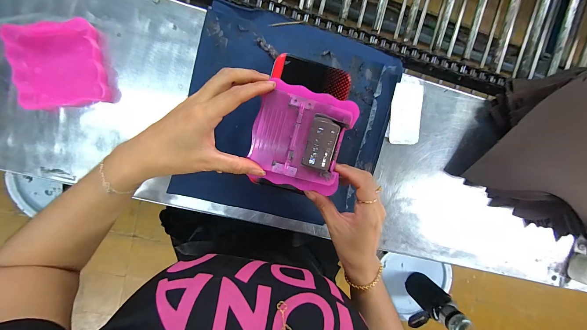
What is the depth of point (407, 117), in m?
0.41
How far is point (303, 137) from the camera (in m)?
0.27
